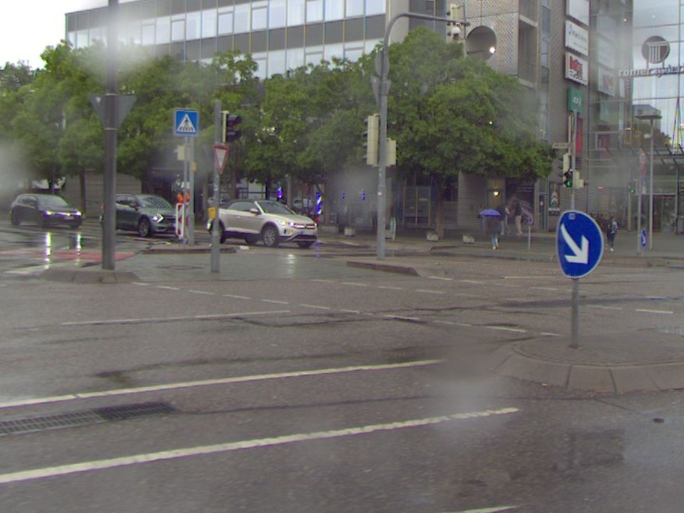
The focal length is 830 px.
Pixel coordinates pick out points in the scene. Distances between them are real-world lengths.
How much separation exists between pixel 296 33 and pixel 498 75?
60.1ft

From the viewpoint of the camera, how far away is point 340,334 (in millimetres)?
8816

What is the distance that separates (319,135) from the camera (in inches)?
1666

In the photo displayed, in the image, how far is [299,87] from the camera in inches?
1862

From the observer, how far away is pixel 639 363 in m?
7.25

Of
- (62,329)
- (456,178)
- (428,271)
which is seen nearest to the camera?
(62,329)

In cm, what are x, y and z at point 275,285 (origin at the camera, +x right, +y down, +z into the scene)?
(-105, 43, 1305)

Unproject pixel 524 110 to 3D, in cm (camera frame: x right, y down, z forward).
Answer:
(955, -734, 4340)

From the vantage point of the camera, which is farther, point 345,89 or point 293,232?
point 345,89

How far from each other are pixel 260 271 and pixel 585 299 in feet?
18.8

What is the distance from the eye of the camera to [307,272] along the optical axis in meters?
15.2

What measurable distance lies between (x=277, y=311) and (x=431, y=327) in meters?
2.00

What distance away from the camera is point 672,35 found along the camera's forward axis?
2118 inches

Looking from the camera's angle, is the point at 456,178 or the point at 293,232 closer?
the point at 293,232

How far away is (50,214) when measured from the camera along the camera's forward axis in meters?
35.9

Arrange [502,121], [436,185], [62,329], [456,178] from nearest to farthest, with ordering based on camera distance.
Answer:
[62,329] < [502,121] < [436,185] < [456,178]

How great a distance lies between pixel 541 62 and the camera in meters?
49.5

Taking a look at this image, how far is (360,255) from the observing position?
1812 centimetres

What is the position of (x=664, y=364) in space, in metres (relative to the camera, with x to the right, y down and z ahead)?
(2.73, 0.88, 7.18)

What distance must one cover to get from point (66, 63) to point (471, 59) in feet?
100

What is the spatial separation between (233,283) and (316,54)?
36806mm

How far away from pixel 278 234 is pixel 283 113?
73.3ft

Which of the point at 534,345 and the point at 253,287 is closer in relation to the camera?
the point at 534,345
